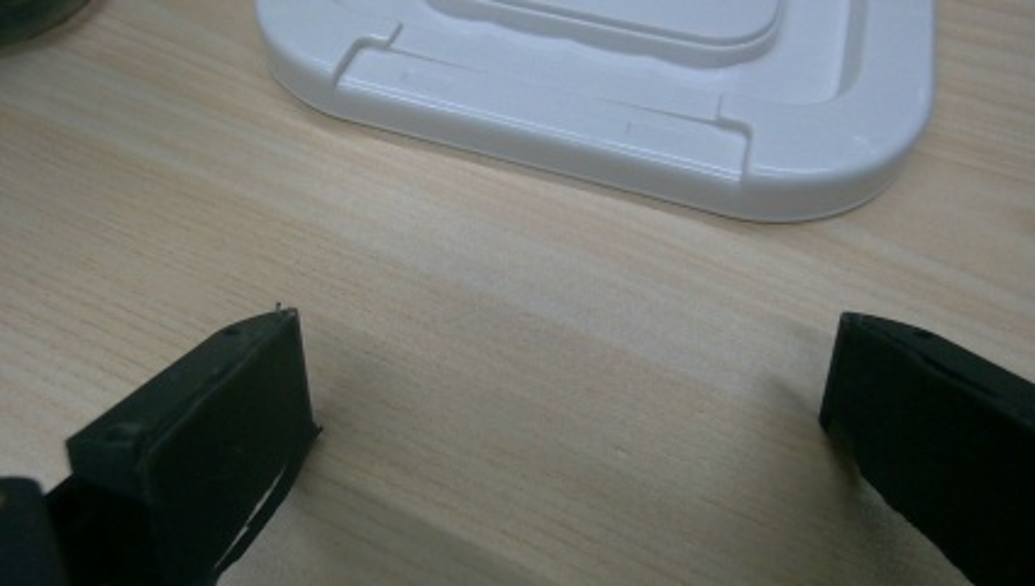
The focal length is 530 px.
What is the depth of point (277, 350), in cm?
7.3
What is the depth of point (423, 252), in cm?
11.3
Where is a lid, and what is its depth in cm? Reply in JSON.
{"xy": [611, 84], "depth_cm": 12.7}
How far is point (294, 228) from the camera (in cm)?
11.7
